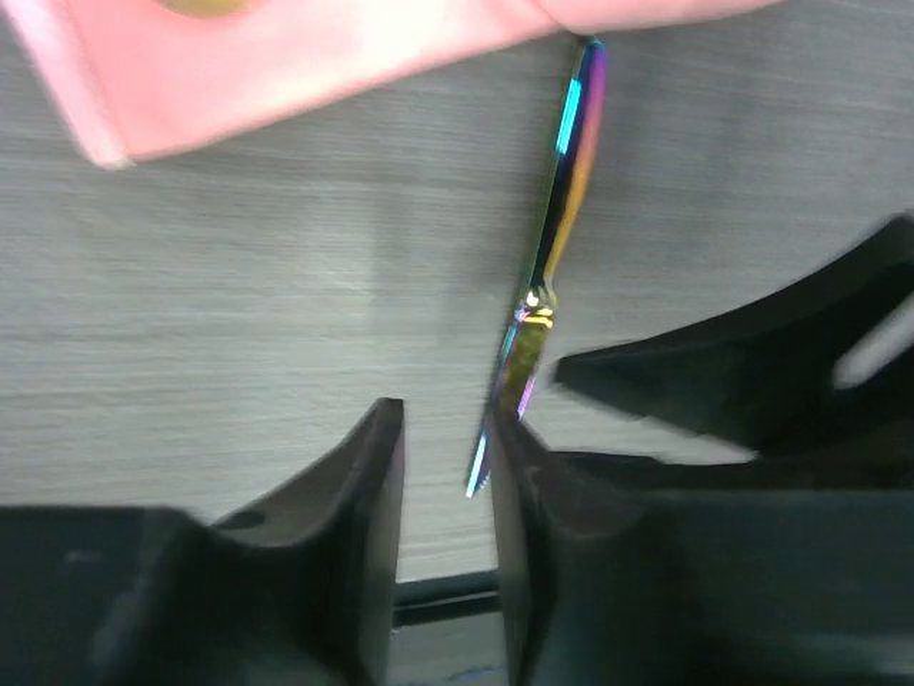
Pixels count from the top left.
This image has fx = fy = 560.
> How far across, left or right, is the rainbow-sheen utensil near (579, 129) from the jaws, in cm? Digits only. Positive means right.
5.2
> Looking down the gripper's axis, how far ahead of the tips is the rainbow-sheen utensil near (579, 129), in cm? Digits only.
12.5
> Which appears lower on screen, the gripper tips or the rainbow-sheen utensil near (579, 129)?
the gripper tips
